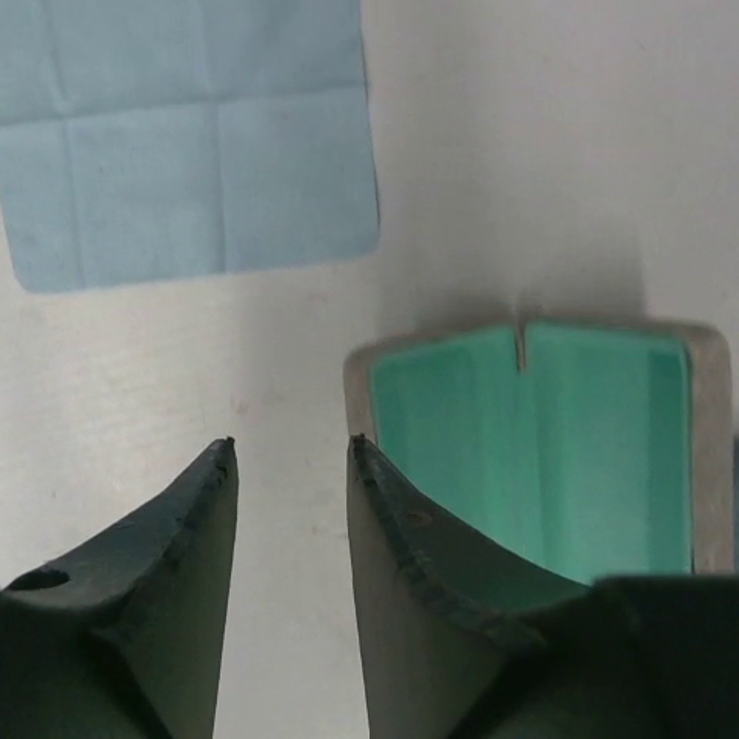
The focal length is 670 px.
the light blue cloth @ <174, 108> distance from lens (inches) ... 9.3
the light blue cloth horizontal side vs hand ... left
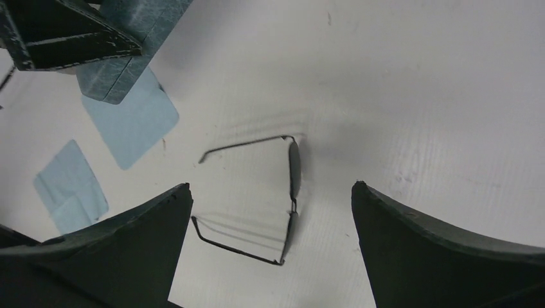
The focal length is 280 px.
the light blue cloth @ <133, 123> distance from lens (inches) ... 15.8
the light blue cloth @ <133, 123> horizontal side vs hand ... left
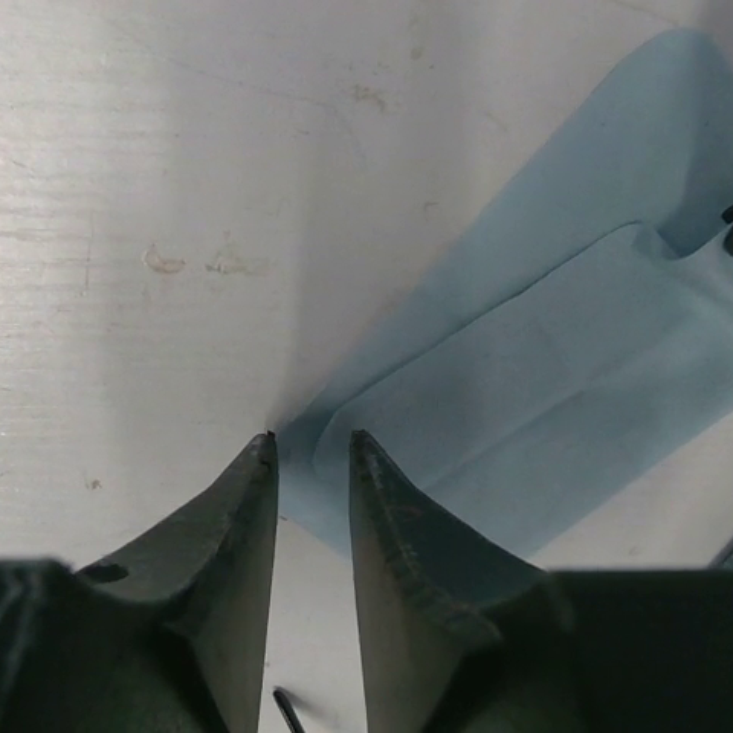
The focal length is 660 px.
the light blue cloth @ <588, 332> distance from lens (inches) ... 5.9
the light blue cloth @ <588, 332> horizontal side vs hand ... right
